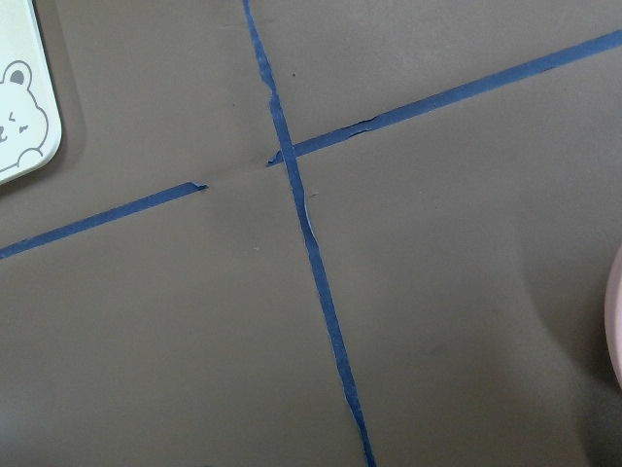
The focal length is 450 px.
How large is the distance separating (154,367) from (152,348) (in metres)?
0.02

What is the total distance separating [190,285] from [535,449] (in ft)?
0.92

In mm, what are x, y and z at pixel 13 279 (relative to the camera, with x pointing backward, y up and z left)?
(-423, -45, 282)

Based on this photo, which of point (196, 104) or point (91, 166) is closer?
point (196, 104)

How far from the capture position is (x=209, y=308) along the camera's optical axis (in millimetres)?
369

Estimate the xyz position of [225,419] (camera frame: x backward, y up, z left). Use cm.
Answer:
(-36.3, -15.2, 7.0)

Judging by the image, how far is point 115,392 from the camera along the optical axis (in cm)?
39.1

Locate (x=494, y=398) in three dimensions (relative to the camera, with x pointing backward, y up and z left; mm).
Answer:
(-310, -115, -125)

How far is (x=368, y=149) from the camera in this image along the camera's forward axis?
336mm

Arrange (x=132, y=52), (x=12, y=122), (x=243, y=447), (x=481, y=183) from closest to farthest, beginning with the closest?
(x=481, y=183), (x=243, y=447), (x=132, y=52), (x=12, y=122)

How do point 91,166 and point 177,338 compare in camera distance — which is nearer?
point 177,338

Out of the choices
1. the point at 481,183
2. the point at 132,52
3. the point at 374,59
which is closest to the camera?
the point at 481,183

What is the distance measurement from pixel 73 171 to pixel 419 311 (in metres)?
0.33

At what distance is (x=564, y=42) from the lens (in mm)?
302

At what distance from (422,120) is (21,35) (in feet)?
1.25

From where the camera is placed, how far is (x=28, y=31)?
0.42m

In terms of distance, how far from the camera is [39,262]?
1.361 ft

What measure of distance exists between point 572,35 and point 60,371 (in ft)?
1.61

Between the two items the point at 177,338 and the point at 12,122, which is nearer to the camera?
the point at 177,338

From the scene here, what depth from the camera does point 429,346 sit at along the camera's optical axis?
1.057 ft

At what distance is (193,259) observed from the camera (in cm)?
37.3

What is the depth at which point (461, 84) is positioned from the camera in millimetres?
319

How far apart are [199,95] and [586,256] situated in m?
0.31
